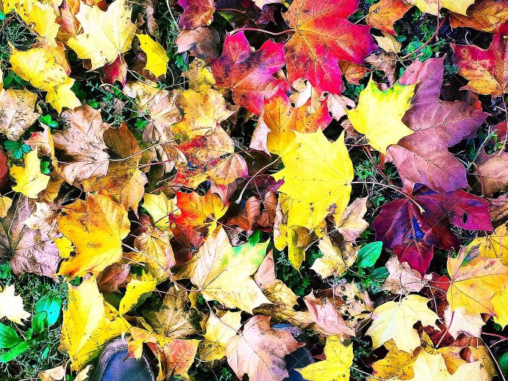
### What's the depth of the yellow maple leaf at (315, 179) in this frame?
30.9 inches.

### Tell me the distance from the camera to the red maple leaf at (433, 132).
30.5 inches.

### Estimate depth: the point at (273, 79).
32.0 inches.

### distance the yellow maple leaf at (315, 179) and the red maple leaf at (433, 132)
6.1 inches.

